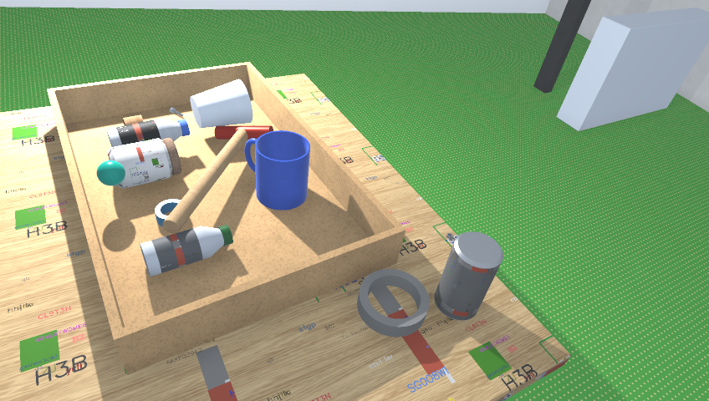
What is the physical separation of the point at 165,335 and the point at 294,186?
31.5cm

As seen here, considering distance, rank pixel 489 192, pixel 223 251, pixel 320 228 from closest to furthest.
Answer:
pixel 223 251
pixel 320 228
pixel 489 192

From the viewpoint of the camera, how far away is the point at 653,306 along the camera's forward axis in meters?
1.683

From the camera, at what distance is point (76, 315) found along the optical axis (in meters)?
0.596

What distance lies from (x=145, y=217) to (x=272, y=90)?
374 millimetres

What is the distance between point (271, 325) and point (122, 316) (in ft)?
0.632

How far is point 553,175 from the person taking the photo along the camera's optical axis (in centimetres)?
225.5

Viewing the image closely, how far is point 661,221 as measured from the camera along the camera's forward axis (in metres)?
2.077

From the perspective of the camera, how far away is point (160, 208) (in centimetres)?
73.2

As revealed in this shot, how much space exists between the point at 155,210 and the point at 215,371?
11.55 inches

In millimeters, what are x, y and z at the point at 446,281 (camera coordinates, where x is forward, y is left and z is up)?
(636, -127, -113)

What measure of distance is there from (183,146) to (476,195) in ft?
4.807

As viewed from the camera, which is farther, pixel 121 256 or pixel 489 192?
pixel 489 192

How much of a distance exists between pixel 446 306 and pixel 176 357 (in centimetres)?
36.3

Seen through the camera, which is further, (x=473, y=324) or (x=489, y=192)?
(x=489, y=192)

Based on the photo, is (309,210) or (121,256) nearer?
(121,256)

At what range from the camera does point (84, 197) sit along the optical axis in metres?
0.654

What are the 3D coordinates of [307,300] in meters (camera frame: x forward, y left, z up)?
(0.656, 0.068, -0.143)

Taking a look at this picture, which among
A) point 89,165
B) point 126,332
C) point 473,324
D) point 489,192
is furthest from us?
point 489,192

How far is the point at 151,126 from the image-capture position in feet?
2.651

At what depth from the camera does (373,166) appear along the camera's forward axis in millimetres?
923

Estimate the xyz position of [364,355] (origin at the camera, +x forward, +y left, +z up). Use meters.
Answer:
(0.602, -0.014, -0.203)

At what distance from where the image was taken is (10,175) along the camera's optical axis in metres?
0.779
